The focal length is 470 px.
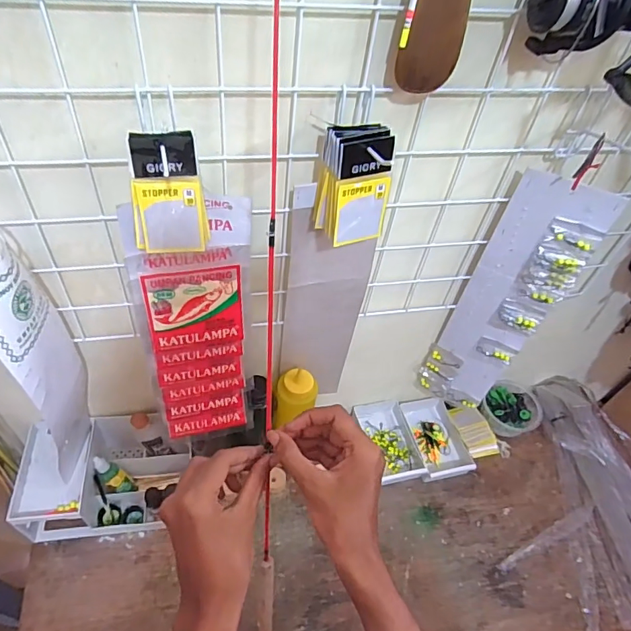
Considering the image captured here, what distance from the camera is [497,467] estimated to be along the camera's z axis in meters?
0.831

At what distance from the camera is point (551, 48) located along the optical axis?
1.273 ft

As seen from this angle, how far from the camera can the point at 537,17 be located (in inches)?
14.28

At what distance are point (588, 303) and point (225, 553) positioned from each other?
653 millimetres

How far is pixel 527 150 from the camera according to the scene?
48.3 centimetres

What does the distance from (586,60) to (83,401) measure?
687mm

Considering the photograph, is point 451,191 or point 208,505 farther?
point 451,191

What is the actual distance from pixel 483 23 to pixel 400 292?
309 mm

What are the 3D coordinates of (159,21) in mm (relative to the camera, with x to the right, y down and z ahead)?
(-113, -213, 340)

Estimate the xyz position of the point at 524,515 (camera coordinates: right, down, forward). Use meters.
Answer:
(0.336, 0.323, 0.763)

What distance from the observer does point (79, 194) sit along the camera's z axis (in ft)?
1.389

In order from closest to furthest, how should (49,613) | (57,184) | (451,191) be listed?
1. (57,184)
2. (451,191)
3. (49,613)

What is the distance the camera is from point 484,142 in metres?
0.467

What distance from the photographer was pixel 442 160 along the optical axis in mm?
485

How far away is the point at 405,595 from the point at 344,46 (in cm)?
68.6

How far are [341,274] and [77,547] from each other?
1.782 ft

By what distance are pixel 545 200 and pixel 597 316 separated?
36.4cm

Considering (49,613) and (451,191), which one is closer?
(451,191)

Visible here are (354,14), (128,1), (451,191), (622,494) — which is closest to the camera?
(128,1)

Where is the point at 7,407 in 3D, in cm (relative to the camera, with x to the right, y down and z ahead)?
(-44.4, 13.2, 65.7)

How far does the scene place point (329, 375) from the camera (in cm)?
73.5

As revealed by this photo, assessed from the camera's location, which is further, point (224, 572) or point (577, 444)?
point (577, 444)

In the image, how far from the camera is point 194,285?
48.1 cm
